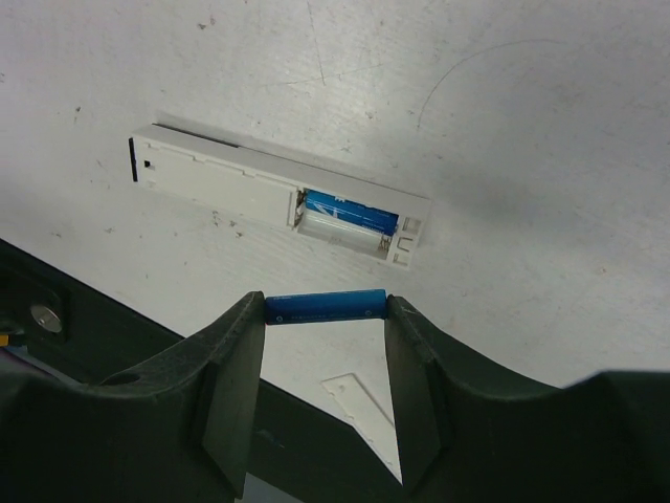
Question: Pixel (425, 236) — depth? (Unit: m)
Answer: Approximately 0.205 m

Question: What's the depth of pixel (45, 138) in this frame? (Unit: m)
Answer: Approximately 0.249 m

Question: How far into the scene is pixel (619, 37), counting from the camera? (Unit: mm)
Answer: Approximately 143 mm

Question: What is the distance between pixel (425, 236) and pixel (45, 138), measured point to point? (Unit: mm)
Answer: Approximately 234 mm

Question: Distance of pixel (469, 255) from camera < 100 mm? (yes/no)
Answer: No

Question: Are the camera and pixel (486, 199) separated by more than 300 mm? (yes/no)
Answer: No

